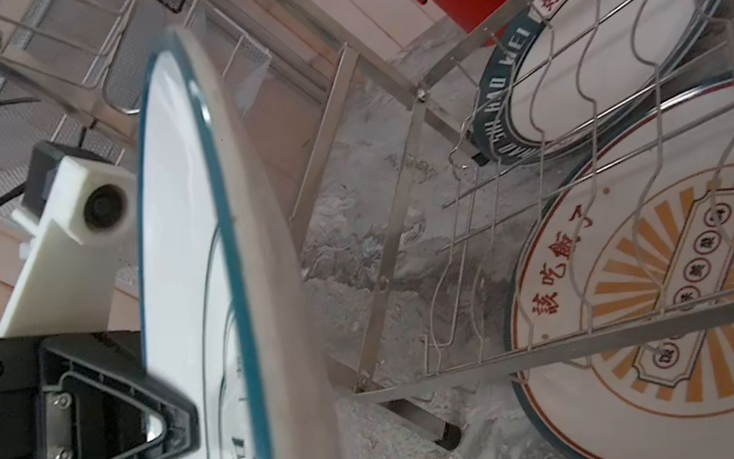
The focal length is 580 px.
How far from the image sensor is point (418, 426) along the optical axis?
349 mm

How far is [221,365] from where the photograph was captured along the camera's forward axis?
0.522 feet

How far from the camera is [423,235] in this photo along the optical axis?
521 mm

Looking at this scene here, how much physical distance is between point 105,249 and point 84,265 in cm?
1.1

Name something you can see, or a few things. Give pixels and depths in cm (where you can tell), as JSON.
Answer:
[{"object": "dark-rimmed plate", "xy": [611, 29], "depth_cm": 43.1}, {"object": "white plate", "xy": [185, 216]}]

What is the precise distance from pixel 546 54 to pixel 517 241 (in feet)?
0.522

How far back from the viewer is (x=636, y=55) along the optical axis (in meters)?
0.391

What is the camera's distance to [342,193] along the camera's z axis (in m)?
0.731

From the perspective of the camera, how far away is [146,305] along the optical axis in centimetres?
20.5

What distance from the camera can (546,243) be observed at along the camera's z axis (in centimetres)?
36.0

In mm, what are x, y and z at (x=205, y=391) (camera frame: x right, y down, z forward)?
(-53, 50, 181)

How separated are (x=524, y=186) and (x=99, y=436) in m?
0.326

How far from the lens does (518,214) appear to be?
0.426m

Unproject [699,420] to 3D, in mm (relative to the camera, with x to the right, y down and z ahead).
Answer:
(141, 78, 248)

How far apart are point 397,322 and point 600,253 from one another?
19.3cm

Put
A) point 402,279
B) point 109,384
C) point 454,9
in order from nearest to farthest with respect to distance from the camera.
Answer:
point 109,384, point 402,279, point 454,9

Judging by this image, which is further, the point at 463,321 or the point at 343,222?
the point at 343,222

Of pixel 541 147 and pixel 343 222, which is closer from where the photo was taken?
pixel 541 147
